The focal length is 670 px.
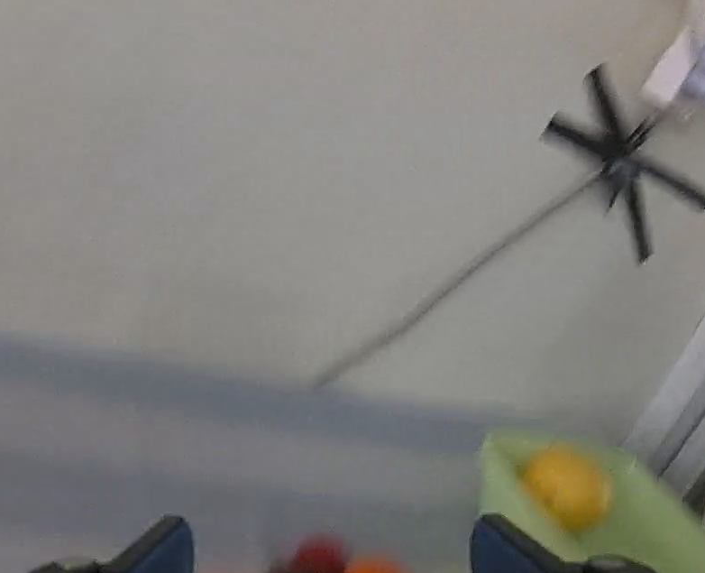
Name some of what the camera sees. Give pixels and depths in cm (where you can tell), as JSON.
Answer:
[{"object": "pale wall", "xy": [149, 115], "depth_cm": 37.6}, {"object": "thin cable", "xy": [444, 292]}]

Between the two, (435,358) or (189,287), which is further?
(435,358)

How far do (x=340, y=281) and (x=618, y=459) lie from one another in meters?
0.247

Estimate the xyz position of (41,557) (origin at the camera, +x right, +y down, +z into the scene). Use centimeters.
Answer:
(-12.9, 10.9, 24.0)

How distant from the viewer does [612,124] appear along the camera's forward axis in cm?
50.0

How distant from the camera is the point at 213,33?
0.368m

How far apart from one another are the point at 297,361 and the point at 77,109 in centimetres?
24.5

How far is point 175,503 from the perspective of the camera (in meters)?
0.311

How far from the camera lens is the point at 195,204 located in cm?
41.4

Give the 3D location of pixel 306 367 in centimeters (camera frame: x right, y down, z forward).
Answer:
(-3.4, 6.1, 50.7)

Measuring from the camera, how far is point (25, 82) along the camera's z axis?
0.337 metres

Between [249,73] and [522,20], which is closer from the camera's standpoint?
[249,73]

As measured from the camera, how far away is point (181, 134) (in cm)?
38.9

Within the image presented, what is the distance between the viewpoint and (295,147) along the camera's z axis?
0.422 metres

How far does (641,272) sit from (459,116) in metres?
0.270

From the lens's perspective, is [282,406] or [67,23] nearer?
[67,23]

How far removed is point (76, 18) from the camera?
0.332 metres

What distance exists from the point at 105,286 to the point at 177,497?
16.2cm
